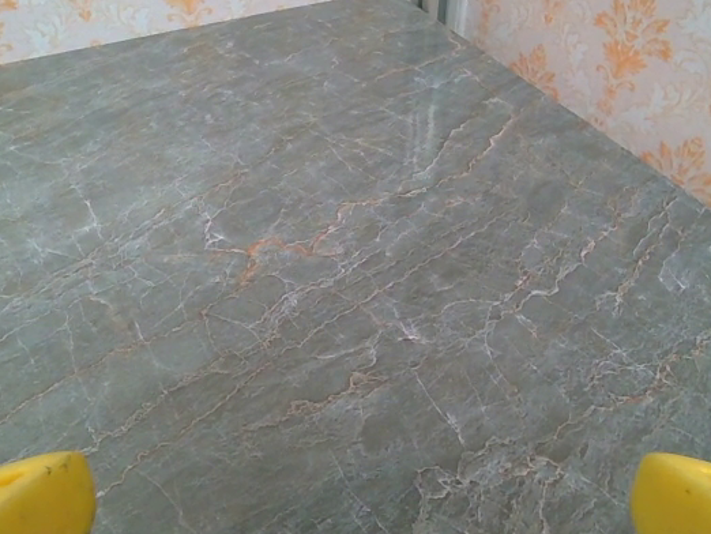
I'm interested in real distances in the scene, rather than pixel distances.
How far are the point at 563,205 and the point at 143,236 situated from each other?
0.656ft

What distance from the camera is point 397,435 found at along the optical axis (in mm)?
176

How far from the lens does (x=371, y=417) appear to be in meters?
0.18

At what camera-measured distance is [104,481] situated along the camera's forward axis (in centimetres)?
16.7

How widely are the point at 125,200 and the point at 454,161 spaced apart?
16.9 cm

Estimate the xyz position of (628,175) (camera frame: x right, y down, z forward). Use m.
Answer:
(0.141, -0.048, 0.274)

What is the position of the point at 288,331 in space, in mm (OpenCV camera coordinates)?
(-26, 25, 207)

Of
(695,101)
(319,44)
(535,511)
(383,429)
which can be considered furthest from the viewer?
(319,44)

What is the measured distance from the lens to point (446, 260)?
23.3 centimetres

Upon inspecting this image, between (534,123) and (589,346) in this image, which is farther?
(534,123)

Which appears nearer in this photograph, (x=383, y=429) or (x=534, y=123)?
(x=383, y=429)

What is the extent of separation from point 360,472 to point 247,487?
0.117ft

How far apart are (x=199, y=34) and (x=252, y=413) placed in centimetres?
32.7

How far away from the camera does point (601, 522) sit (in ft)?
0.51

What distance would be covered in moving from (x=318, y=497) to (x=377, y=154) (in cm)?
18.6

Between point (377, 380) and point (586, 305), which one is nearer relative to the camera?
point (377, 380)

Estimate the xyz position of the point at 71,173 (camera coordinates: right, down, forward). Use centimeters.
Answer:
(-15.0, -4.9, 28.3)

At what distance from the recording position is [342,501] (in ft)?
0.53

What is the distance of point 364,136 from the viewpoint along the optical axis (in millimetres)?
303

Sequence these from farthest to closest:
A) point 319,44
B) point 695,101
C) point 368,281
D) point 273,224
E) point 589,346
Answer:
point 319,44 > point 695,101 > point 273,224 > point 368,281 > point 589,346

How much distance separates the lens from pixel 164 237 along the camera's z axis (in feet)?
0.81

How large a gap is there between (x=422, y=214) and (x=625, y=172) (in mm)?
114

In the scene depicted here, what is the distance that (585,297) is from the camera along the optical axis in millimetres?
216
